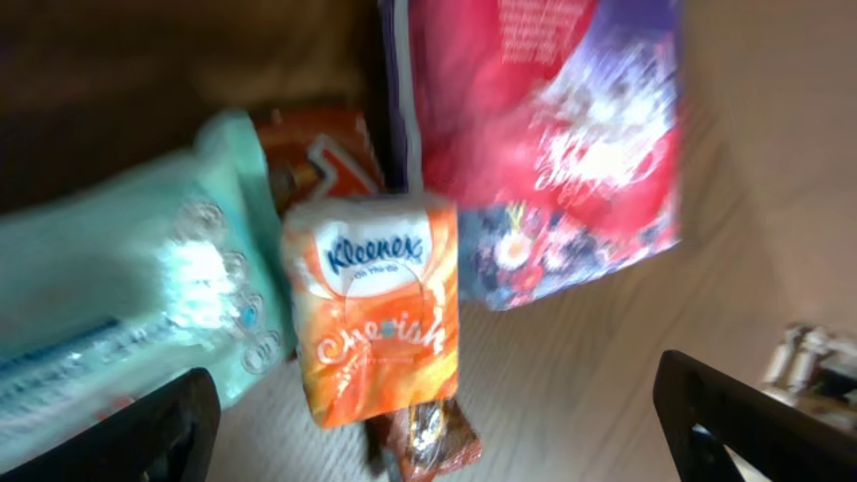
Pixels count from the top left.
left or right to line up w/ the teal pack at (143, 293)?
Pretty sure it's left.
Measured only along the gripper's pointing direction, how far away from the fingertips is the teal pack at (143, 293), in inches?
About 0.8 inches along the axis.
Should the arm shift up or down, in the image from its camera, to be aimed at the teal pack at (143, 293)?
Nudge it up.
